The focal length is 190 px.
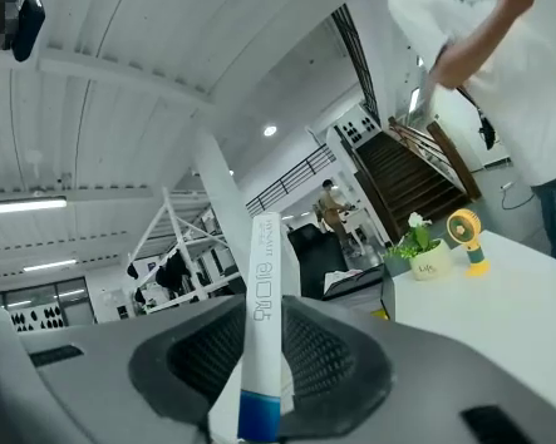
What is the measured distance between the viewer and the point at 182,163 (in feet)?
7.68

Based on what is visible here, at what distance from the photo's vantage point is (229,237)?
179.5cm

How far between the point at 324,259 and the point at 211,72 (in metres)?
2.06

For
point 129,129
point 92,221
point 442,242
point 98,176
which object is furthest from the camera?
point 92,221

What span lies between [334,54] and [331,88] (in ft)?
4.07

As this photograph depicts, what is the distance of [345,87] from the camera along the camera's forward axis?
578.3 centimetres

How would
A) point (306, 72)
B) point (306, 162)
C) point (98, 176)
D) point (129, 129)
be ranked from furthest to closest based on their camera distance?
point (306, 162) → point (306, 72) → point (98, 176) → point (129, 129)

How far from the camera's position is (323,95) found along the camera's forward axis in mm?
6048

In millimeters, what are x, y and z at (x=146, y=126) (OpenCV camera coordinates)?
(-1499, -1079, 1722)

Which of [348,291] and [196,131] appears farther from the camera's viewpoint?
[196,131]

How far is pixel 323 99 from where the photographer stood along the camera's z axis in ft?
20.30

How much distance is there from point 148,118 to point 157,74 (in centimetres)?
55.2

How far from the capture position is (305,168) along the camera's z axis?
724.3 cm

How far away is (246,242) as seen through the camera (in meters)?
1.75

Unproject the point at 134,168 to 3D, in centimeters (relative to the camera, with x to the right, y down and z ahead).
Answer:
(-202.6, -73.2, 221.9)

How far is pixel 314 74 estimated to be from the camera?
5.23 metres

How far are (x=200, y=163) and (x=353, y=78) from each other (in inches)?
267.10

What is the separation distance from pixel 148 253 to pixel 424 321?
3276mm

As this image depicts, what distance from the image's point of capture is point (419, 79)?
9.915 ft

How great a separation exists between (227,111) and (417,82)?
14.291 ft

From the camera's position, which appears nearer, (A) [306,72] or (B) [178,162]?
(B) [178,162]

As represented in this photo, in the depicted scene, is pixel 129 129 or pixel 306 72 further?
pixel 306 72

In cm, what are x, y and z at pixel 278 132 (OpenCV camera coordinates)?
(2.2, -358.8, 710.1)
